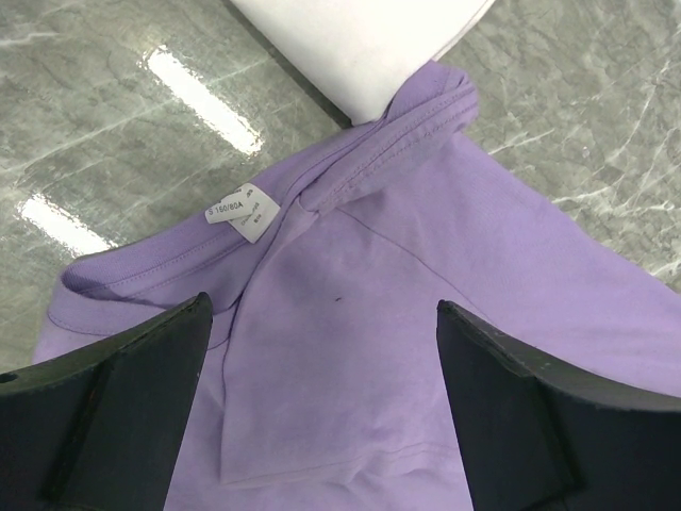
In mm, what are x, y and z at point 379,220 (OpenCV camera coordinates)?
(24, -22, 248)

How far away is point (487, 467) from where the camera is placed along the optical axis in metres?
0.098

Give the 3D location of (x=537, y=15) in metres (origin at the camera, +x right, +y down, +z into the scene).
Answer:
(0.123, -0.150, 0.255)

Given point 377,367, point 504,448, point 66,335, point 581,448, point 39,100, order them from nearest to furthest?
point 581,448 → point 504,448 → point 39,100 → point 66,335 → point 377,367

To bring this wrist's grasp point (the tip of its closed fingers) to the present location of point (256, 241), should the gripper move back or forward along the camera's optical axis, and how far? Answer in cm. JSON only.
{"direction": "forward", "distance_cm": 7.7}

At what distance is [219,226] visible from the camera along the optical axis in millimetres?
220

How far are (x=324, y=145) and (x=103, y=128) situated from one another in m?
0.106

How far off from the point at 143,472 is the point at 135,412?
17 millimetres

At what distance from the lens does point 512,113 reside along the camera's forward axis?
263 millimetres

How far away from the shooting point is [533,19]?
25.4 centimetres

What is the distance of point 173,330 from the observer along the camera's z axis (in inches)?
4.59

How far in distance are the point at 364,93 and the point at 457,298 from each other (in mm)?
147

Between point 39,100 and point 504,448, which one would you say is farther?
point 39,100

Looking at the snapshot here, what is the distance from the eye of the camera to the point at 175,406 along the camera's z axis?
0.388 ft

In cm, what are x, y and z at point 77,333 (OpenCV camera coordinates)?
(-13.2, 3.8, 20.7)

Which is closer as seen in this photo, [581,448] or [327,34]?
[581,448]

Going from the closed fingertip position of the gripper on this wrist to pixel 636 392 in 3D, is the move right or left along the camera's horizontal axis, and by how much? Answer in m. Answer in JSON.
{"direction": "right", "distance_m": 0.058}

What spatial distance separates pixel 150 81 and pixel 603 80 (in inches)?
11.25

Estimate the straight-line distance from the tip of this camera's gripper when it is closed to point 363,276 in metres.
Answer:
0.105

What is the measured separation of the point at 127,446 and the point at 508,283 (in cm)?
25.8

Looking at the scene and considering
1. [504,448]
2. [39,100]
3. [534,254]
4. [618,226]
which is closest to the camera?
[504,448]

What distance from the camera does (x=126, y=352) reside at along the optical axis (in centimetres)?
9.2

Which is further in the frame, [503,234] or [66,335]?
[503,234]

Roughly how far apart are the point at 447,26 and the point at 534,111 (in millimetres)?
96

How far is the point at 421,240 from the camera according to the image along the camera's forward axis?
26.0cm

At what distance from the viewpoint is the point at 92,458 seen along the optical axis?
0.079 m

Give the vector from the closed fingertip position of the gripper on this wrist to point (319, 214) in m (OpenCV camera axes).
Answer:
(-0.004, -0.041, 0.072)
